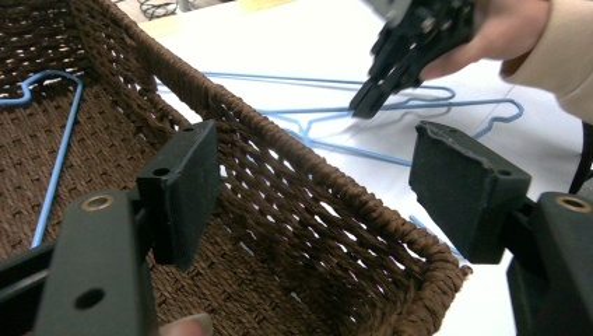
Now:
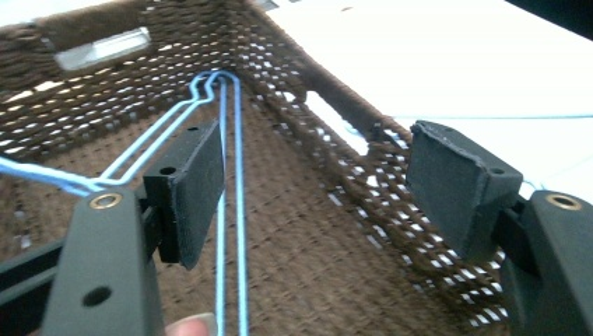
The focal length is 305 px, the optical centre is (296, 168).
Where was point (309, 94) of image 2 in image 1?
[155, 81]
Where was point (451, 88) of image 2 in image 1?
[342, 84]
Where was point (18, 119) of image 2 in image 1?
out of view
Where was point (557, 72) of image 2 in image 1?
hidden
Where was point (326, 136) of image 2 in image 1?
[176, 126]
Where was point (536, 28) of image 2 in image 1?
hidden
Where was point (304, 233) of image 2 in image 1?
hidden
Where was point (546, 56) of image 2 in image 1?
hidden
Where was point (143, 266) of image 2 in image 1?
on the gripper
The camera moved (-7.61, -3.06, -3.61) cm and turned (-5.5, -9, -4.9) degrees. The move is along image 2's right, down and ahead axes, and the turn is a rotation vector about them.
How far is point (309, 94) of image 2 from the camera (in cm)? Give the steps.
In image 1: (155, 81)
Lens distortion: small
Corrected for the turn = (155, 81) rotated by (5.5, 9, 4.9) degrees = (215, 45)
Parallax in x = 215 - 309 = -94 px
Pixels from centre = 215 - 296 = -81 px
Depth = (focal length * move right - pixels from centre * move ahead) / parallax = (305 * (-7.61) - (-81) * (-3.61)) / (-94) = (-2321.05 - 292.41) / (-94) = -2613.46 / (-94) = 27.8 cm
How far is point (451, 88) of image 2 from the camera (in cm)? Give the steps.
In image 1: (342, 84)
Lens distortion: small
Corrected for the turn = (342, 84) rotated by (5.5, 9, 4.9) degrees = (404, 54)
Parallax in x = 404 - 451 = -47 px
Pixels from centre = 404 - 296 = 108 px
Depth = (focal length * move right - pixels from centre * move ahead) / parallax = (305 * (-7.61) - 108 * (-3.61)) / (-47) = (-2321.05 - (-389.88)) / (-47) = -1931.17 / (-47) = 41.1 cm
